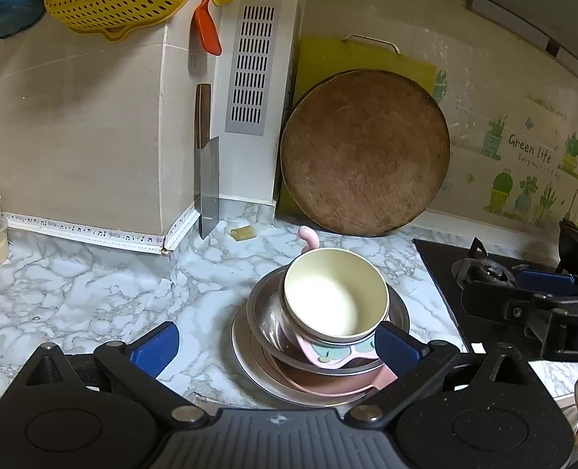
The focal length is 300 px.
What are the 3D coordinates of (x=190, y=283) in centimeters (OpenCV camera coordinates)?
(-15.8, 7.8, 46.9)

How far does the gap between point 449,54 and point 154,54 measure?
68.8 cm

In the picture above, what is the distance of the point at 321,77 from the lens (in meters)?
0.63

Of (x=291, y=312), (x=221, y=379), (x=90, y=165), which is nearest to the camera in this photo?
(x=291, y=312)

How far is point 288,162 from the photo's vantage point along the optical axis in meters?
0.61

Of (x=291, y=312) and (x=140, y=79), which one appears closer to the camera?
(x=291, y=312)

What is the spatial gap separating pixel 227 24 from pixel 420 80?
17.53 inches

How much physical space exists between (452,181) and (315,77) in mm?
461

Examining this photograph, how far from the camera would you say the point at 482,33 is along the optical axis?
1.827 feet

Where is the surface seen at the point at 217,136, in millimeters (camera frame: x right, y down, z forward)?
(-141, -199, 581)

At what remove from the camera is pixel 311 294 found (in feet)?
1.13

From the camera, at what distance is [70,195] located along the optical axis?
0.42 meters

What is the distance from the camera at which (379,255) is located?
0.64m

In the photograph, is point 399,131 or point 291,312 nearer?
point 291,312

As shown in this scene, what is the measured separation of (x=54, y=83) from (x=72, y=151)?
0.12 m

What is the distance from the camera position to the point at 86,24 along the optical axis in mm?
262

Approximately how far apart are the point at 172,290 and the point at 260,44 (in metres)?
0.49

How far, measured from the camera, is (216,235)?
619mm

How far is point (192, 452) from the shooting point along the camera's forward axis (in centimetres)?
4.4

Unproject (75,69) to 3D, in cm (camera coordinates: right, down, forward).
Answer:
(-31.1, -25.2, 31.9)

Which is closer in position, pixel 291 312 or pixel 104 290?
pixel 291 312

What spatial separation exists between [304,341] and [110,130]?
381 millimetres

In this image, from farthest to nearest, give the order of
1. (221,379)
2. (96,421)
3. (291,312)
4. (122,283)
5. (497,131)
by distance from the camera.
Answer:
(497,131), (122,283), (221,379), (291,312), (96,421)
